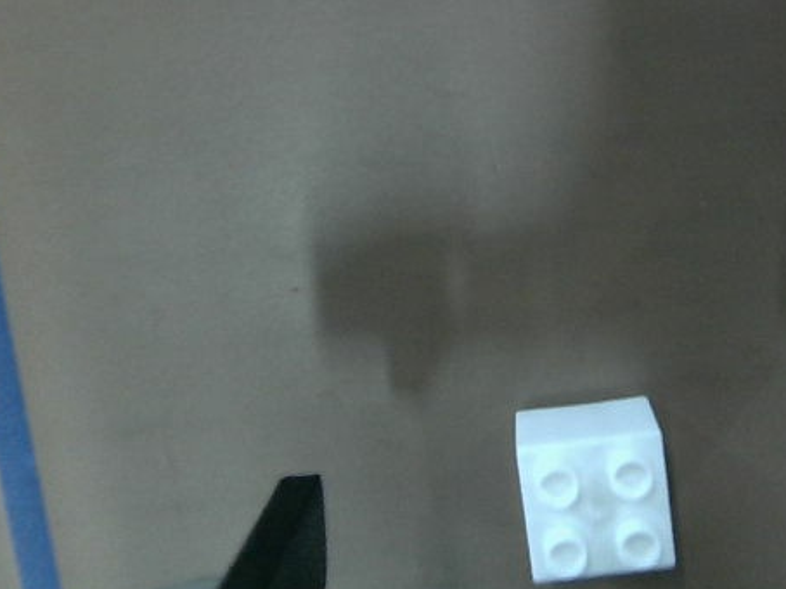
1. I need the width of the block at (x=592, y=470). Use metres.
approximately 0.031m
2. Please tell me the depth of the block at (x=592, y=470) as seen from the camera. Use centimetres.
approximately 17.2cm
